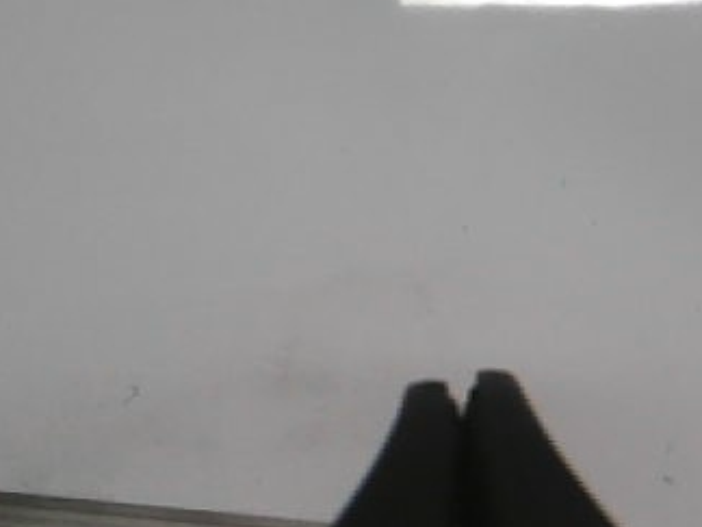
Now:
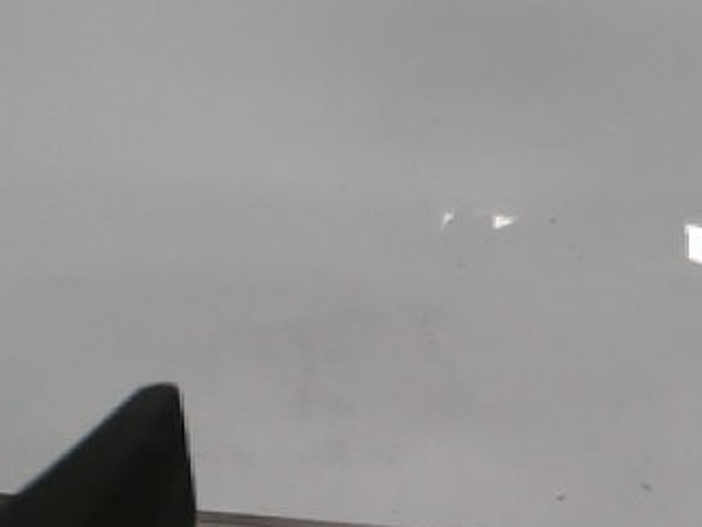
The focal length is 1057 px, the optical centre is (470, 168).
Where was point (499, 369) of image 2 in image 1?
[501, 343]
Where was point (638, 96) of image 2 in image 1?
[650, 61]
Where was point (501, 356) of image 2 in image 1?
[504, 328]
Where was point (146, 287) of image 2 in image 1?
[126, 253]
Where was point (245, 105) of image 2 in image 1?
[252, 71]
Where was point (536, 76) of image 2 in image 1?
[547, 44]
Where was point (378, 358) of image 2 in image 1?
[368, 330]
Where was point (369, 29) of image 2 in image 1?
[382, 0]
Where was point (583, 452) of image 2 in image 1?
[594, 438]
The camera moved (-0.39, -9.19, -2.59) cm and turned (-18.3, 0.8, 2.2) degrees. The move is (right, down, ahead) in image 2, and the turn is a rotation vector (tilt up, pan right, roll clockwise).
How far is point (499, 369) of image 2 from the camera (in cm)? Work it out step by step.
In image 1: (501, 343)
Lens distortion: small
With the camera's turn undone = (501, 343) rotated by (18.3, -0.8, -2.2) degrees = (486, 2)
Shift in y = 2 - 369 = -367 px
Pixels from centre = 2 - 168 = -166 px
Depth = (focal length * move down - pixels from centre * move ahead) / shift = (1057 * (-9.19) - (-166) * (-2.59)) / (-367) = (-9713.83 - 429.94) / (-367) = -10143.77 / (-367) = 27.6 cm
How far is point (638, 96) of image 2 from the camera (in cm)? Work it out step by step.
In image 1: (650, 61)
Lens distortion: small
With the camera's turn undone = (650, 61) rotated by (18.3, -0.8, -2.2) degrees = (639, -311)
Shift in y = -311 - 96 = -407 px
Pixels from centre = -311 - 168 = -479 px
Depth = (focal length * move down - pixels from centre * move ahead) / shift = (1057 * (-9.19) - (-479) * (-2.59)) / (-407) = (-9713.83 - 1240.61) / (-407) = -10954.44 / (-407) = 26.9 cm
